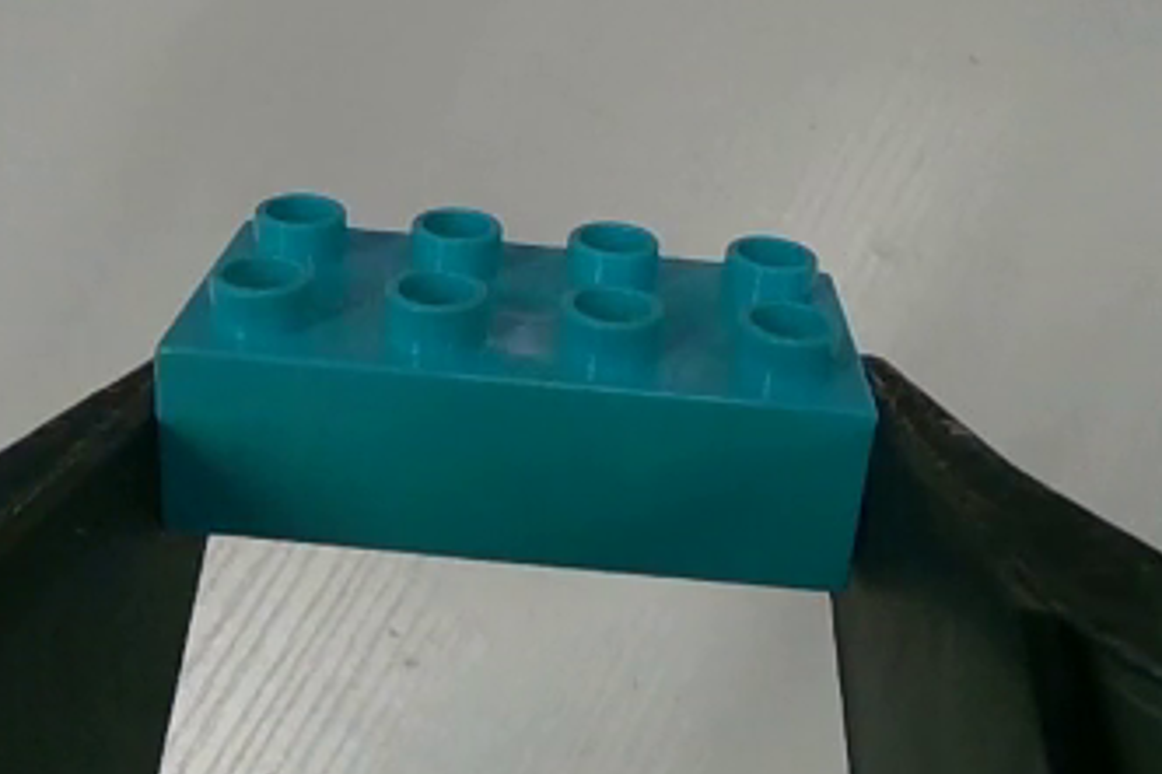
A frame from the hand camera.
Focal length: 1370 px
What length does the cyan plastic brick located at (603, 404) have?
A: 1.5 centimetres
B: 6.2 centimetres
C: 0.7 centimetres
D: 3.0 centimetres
B
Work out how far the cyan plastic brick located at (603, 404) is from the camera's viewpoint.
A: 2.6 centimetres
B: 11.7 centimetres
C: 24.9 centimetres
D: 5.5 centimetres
B
